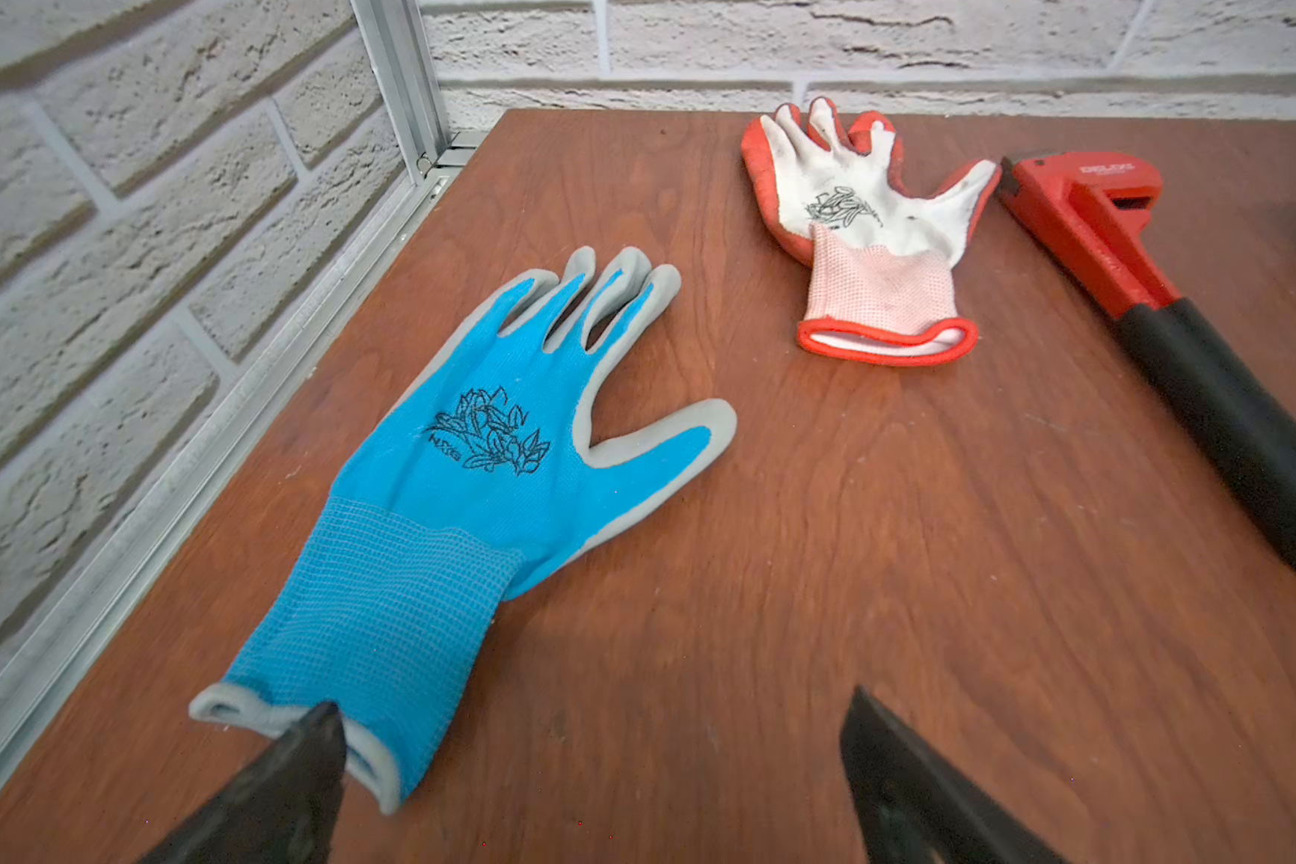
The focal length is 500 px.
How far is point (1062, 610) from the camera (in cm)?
15.1
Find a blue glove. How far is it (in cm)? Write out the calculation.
Pixel: (476, 491)
Edges: (273, 736), (671, 300)
Span in the image = √((671 - 273)² + (736 - 300)²) = 590 px
Physical span ≈ 20.2 cm
Distance = focal length × physical span / span in the image = 500 × 20.2 / 590 = 17.1 cm
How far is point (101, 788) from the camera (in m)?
0.15
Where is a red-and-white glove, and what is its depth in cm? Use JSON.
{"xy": [880, 241], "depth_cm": 24.8}
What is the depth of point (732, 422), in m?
0.19
